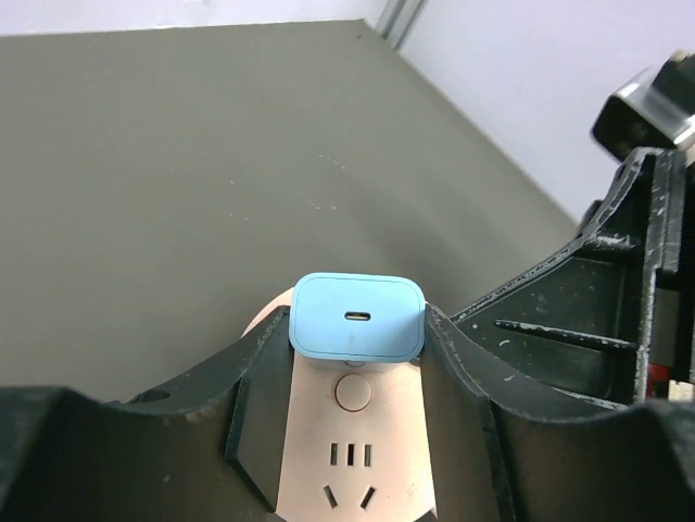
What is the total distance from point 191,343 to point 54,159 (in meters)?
0.120

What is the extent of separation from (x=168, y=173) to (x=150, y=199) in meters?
0.023

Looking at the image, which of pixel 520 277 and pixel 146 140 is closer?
pixel 520 277

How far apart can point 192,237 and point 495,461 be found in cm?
19.5

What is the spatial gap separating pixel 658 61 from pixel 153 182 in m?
0.433

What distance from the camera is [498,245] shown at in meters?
0.340

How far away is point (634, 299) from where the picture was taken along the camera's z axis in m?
0.153

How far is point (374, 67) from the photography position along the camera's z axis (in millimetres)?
424

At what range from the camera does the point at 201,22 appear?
33.6cm

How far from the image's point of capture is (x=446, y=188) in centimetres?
35.5

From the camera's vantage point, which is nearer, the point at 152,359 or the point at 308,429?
the point at 308,429

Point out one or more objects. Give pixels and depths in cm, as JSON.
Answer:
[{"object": "blue plug", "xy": [357, 317], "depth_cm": 13.2}]

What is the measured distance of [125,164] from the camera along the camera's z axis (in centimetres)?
22.9

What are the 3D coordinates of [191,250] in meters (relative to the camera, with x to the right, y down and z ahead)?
(-0.083, -0.006, 0.218)

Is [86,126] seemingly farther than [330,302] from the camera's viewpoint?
Yes

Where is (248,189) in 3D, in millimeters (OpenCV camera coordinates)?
(-64, -44, 258)

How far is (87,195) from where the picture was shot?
0.688 feet

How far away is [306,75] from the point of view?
1.183 ft
